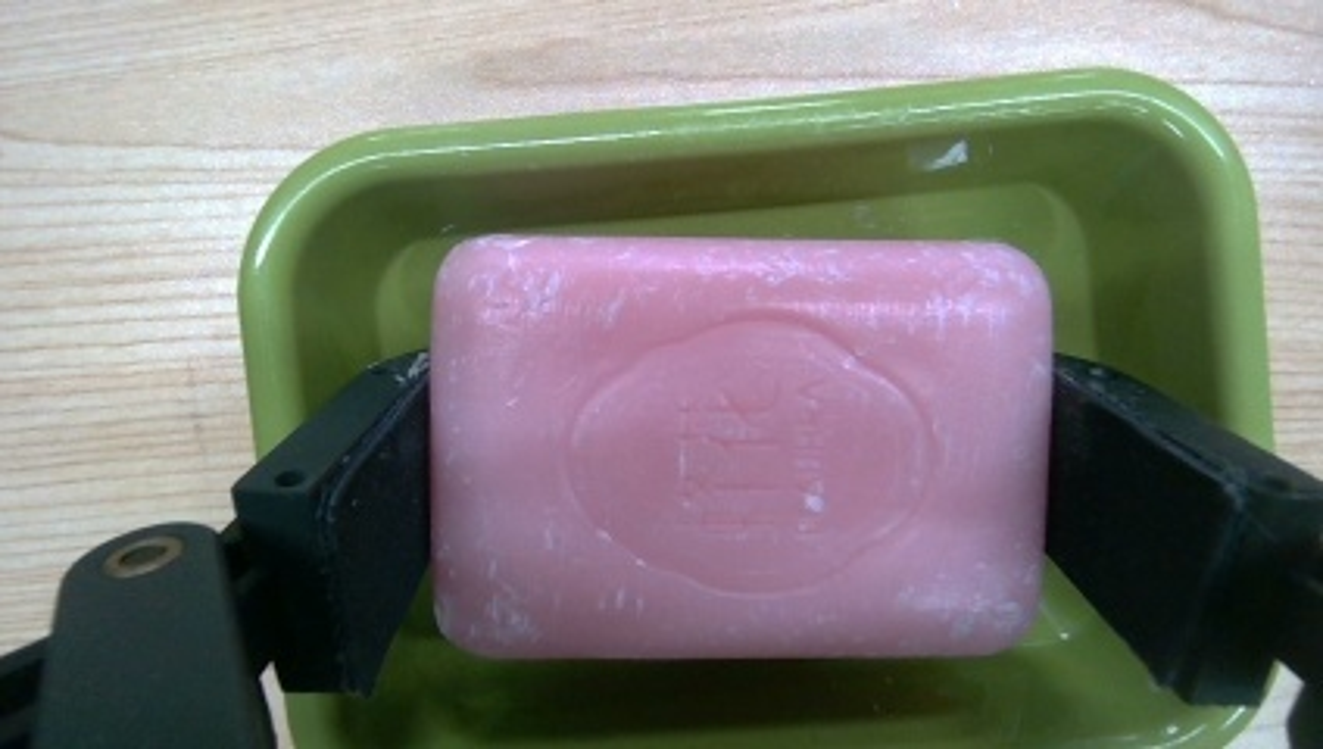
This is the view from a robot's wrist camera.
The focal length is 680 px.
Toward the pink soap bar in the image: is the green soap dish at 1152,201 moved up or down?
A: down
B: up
A
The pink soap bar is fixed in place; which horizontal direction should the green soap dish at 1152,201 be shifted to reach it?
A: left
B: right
A
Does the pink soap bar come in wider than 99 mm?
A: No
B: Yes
A
